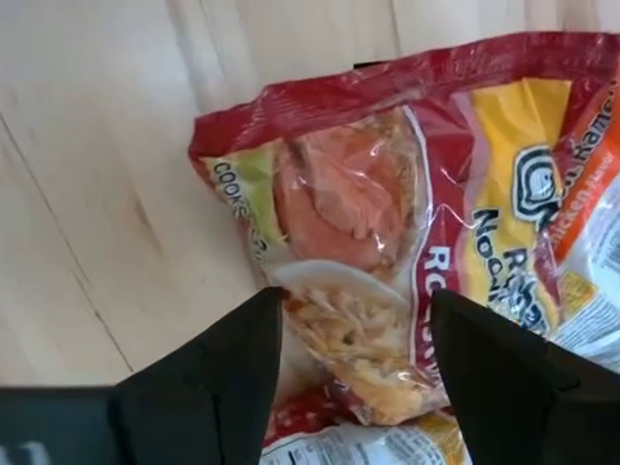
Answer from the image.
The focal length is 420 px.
Query: What's the distance between the surface at (578, 235) and the surface at (395, 265)? Tell me briefly.
Result: Around 8.9 centimeters, point to point.
Query: What's the distance from my viewpoint to the surface at (315, 386)? Answer in a sentence.
Result: That's 15.6 centimeters.
Query: How long would a straight line from the surface at (371, 251) to the surface at (243, 61) be? Tell me briefly.
Result: Close to 6.5 centimeters.
Query: I'm checking: the surface at (243, 61) further than 20 centimeters from the camera? (Y/N)
Result: N
Query: How far off is the surface at (395, 265) from whoever took this picture? Answer in a sentence.
Result: That's 11.2 centimeters.
